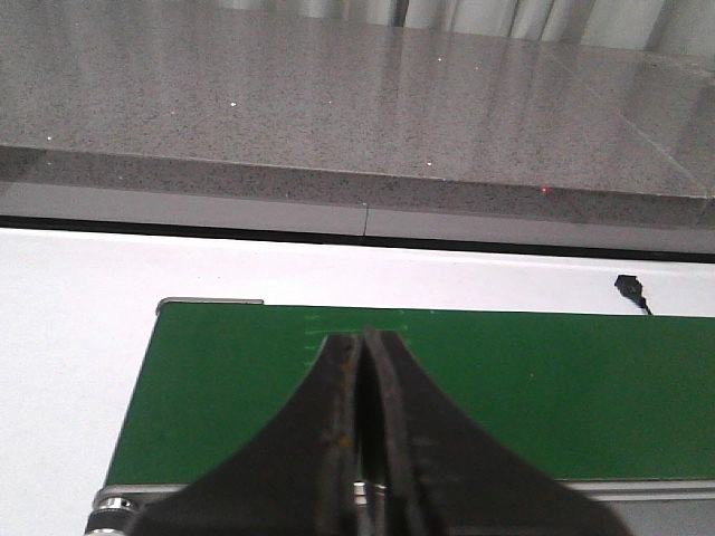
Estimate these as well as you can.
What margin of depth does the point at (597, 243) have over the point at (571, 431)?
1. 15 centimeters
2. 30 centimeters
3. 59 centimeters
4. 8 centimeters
2.
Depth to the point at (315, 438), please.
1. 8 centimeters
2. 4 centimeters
1.
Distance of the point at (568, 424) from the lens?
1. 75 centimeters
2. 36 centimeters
2.
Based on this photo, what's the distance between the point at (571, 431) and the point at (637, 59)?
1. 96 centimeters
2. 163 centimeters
1.
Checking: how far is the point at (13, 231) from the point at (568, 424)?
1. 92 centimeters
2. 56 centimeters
2.
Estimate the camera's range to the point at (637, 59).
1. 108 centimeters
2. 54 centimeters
1.
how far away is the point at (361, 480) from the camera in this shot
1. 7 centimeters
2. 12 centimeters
2.
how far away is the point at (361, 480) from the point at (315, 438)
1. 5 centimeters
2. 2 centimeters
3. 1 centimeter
1.
